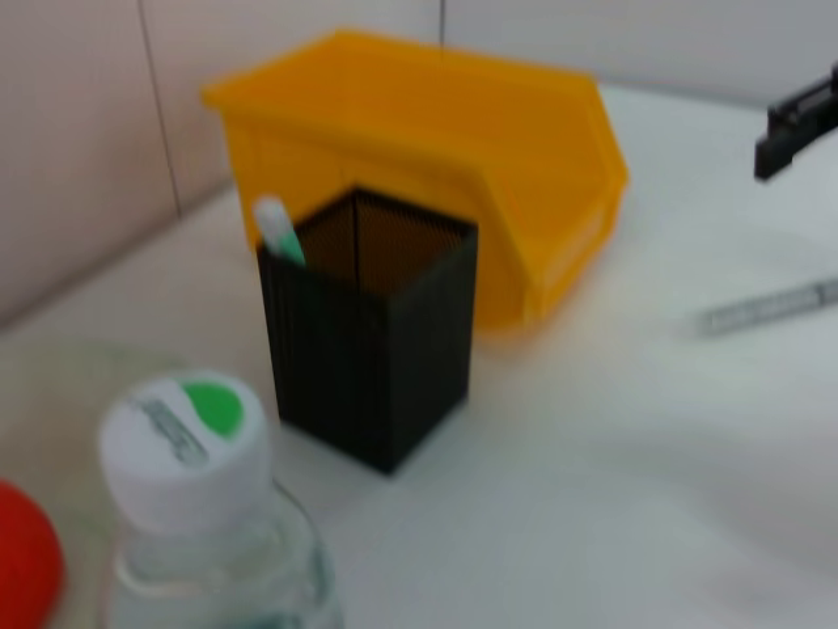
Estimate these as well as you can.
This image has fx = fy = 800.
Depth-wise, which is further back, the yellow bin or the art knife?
art knife
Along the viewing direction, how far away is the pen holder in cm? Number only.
32.4
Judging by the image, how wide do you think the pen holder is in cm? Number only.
9.7
